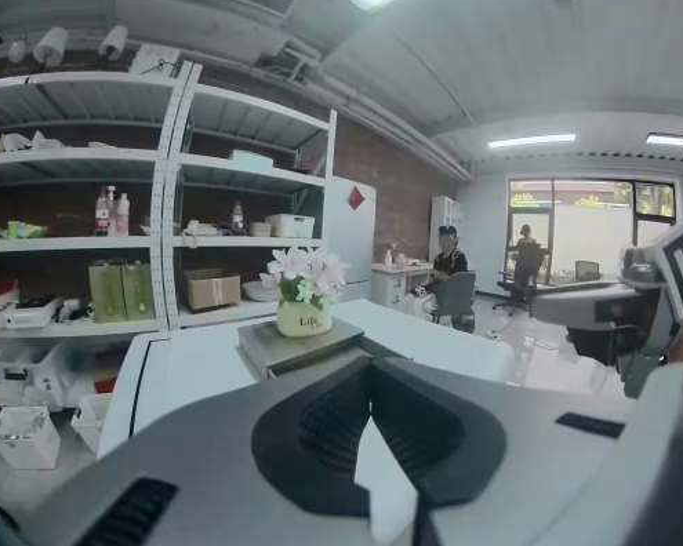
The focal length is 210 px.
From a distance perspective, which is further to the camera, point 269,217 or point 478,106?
point 478,106

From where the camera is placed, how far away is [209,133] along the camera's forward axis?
4.208 feet

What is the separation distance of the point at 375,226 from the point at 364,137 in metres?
1.175

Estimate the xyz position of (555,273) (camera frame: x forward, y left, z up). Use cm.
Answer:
(287.7, -414.6, -8.8)

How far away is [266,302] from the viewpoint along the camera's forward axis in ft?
4.315

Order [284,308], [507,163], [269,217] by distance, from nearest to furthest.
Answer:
1. [284,308]
2. [269,217]
3. [507,163]

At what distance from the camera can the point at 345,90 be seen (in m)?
1.563

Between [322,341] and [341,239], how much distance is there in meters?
1.246

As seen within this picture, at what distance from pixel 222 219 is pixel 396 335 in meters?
1.596

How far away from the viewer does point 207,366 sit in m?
0.376

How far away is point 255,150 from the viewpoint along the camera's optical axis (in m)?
1.566

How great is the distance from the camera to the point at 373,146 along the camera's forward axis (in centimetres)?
240.9

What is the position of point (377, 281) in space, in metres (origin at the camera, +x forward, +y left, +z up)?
(2.222, -0.386, -0.099)

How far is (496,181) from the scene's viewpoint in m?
3.429

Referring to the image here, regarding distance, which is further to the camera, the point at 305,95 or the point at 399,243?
the point at 399,243

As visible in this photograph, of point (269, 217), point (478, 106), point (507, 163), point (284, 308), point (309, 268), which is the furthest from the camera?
point (507, 163)

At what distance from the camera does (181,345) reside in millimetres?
434

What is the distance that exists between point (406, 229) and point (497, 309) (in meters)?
2.058

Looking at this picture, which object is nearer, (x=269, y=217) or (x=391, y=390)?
(x=391, y=390)

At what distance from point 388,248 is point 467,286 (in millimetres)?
1245

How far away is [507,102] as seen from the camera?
162.9 centimetres

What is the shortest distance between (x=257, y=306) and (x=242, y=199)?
941mm

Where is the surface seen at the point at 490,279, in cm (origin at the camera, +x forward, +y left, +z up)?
(369.7, -307.5, -16.8)
